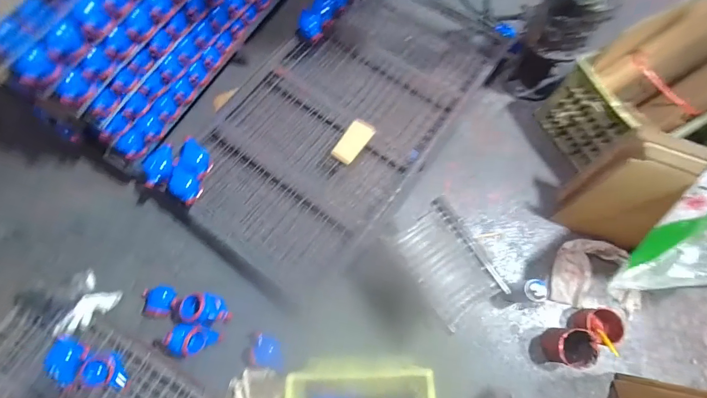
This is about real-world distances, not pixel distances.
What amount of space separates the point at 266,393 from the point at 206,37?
116.0 centimetres

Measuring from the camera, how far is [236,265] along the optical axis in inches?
48.16

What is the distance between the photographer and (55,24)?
0.836 meters

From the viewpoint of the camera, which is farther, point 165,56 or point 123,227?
point 123,227

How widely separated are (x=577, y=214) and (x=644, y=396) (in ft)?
1.749

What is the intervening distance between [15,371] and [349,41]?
1.489 meters

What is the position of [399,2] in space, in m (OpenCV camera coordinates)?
(0.179, -0.770, 1.352)

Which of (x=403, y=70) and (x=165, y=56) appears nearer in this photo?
(x=165, y=56)

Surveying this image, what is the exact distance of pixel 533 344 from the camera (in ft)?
3.526

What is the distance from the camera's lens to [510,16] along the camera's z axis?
1.257m

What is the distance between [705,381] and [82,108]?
1.955 m

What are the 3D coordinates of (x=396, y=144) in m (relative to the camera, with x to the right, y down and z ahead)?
(0.146, -0.184, 1.176)

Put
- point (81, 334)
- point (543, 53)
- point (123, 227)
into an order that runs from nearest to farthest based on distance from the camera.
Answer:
point (81, 334) → point (543, 53) → point (123, 227)

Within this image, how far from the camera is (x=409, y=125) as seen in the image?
1.283 m

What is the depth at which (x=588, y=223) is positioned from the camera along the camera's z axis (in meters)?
1.132

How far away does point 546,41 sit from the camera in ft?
3.579

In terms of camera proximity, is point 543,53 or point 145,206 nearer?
point 543,53

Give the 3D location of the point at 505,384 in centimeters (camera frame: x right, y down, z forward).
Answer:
(46.2, 56.2, 104.6)

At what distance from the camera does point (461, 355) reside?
1080mm

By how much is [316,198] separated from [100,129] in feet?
2.197

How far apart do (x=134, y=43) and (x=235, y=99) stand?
353 mm

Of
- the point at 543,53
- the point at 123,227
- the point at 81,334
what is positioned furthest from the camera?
the point at 123,227

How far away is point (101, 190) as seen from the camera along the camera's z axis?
1.300m
